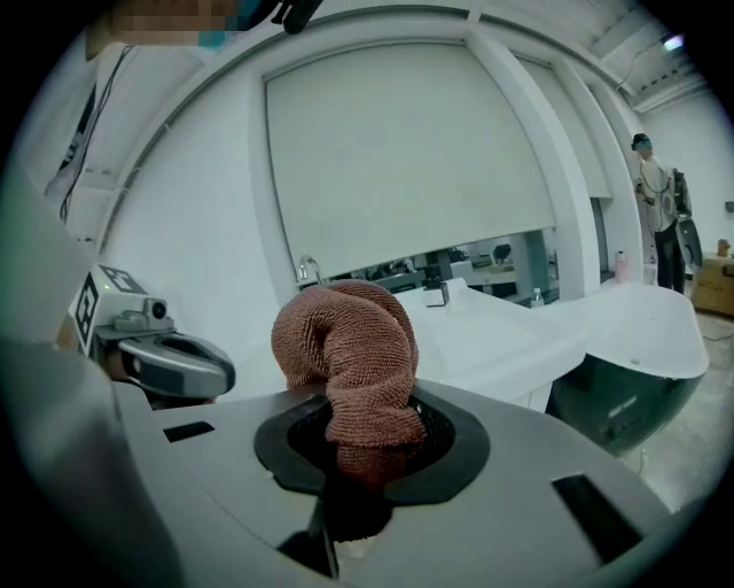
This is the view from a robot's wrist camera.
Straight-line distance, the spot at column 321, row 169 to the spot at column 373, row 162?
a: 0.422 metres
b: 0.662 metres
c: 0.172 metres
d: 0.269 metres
d
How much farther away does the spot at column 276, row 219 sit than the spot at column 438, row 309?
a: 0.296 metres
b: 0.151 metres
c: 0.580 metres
a
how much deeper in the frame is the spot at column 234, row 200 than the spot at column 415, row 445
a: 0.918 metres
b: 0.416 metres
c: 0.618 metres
c
